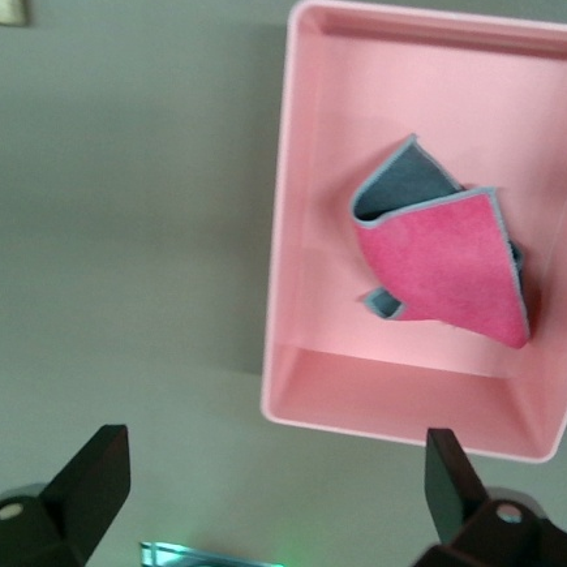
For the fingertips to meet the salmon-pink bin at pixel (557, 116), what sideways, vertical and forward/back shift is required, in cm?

right by 20.7; up by 14.3; forward by 25.6

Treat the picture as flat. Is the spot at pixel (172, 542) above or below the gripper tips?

below

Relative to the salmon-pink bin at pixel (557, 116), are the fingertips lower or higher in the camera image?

lower

